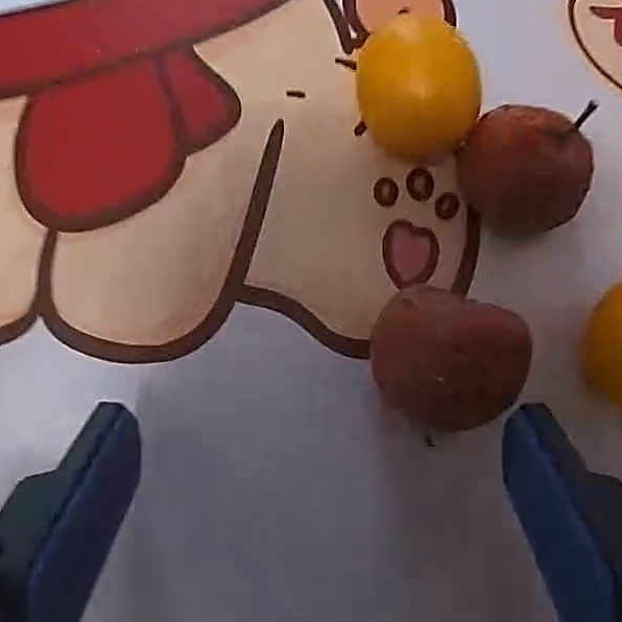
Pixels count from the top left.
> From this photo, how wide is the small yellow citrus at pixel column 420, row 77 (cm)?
2.9 cm.
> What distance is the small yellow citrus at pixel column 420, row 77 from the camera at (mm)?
138 mm.
